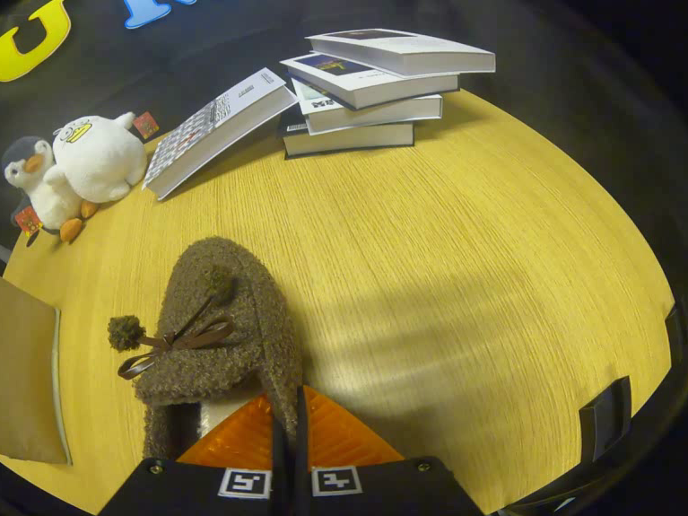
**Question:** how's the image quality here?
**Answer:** Well lit, a bit soft, with fisheye distortion.

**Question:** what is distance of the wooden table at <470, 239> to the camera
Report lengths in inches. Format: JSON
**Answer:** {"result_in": 9.7}

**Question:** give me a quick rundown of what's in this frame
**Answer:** A gripper is over a fuzzy brown slipper on a wooden table, with a stack of books and two plush birds further back.

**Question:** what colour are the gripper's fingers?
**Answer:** The gripper's fingers are orange.

